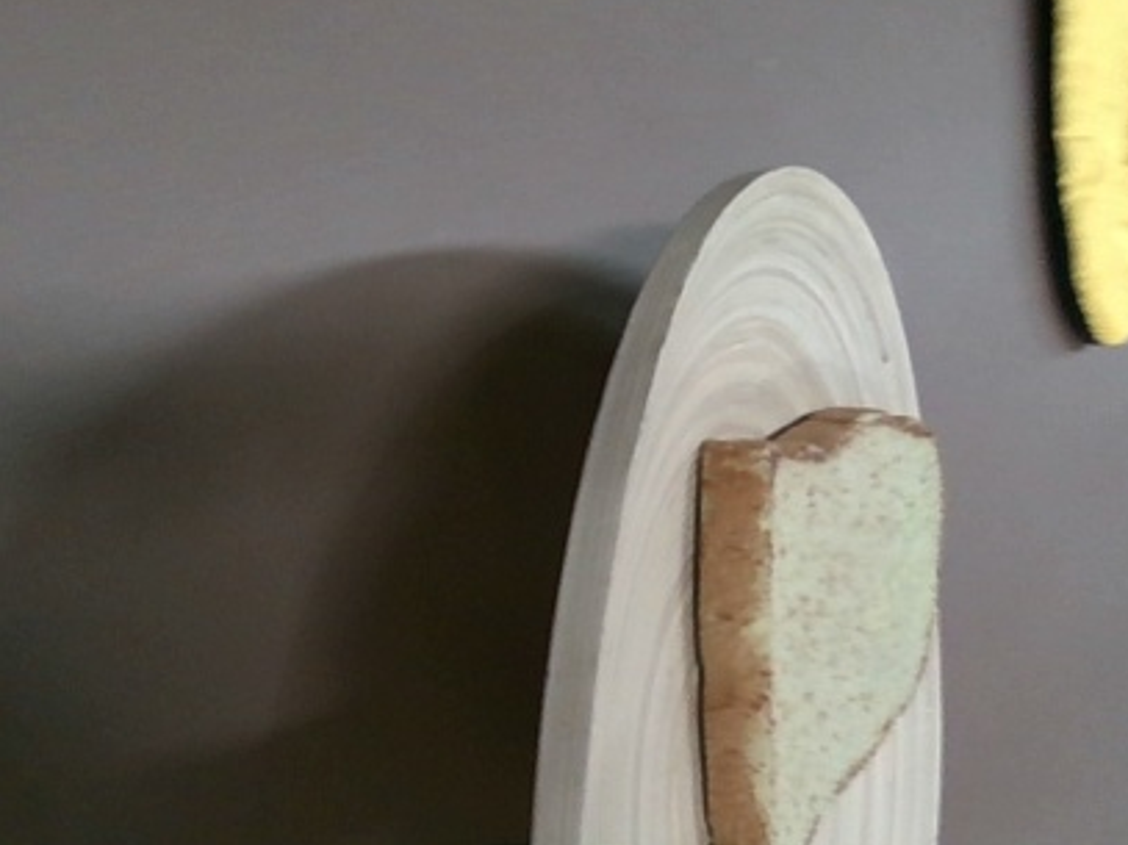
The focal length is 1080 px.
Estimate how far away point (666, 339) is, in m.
0.172
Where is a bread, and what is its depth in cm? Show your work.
Location: (821, 516)
Edges: (812, 836), (822, 410)
Size in the image = √((822 − 812)² + (836 − 410)²) = 426 px
Physical size ≈ 8.8 cm
Distance = focal length × physical size / size in the image = 1080 × 8.8 / 426 = 22.3 cm
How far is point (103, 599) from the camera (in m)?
0.213
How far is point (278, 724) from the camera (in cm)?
23.9
